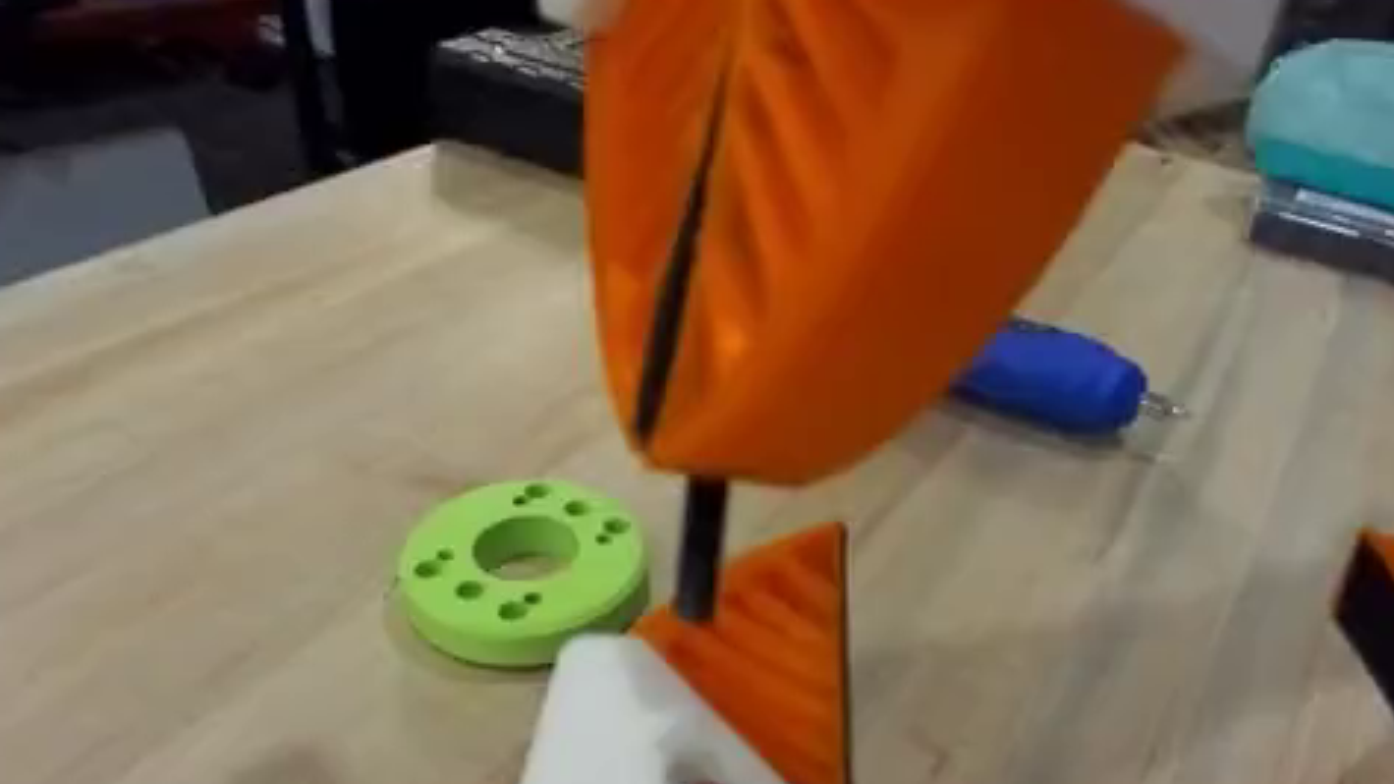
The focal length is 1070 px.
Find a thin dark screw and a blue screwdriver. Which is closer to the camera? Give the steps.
Thin dark screw: at (699, 546), depth ≈ 12.0 cm
Blue screwdriver: at (1056, 375), depth ≈ 51.5 cm
Compare the depths: 12.0 < 51.5
Answer: thin dark screw
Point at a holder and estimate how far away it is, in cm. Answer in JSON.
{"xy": [585, 588], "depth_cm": 38.2}
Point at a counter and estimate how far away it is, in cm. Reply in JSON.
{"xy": [178, 511], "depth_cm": 42.1}
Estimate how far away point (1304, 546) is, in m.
0.487
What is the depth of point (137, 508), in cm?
41.9
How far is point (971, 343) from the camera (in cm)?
9.5
